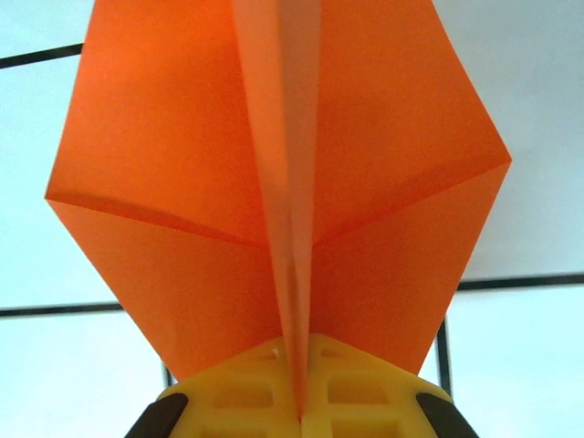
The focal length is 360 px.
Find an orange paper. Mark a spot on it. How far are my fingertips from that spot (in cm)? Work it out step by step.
Where the fingertips would meet: at (299, 355), depth ≈ 9.3 cm
Orange paper: at (213, 116), depth ≈ 7.5 cm
Forward = object depth − fingertip depth = 7.5 − 9.3 = -1.8 cm
Right of the fingertips ≈ -1.8 cm
Down from the fingertips ≈ -5.7 cm
Total distance = √(forward² + right² + down²) = √((-1.8)² + (-1.8)² + (-5.7)²) = 6.2 cm
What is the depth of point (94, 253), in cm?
7.6
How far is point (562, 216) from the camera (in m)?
0.114
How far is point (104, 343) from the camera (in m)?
0.141
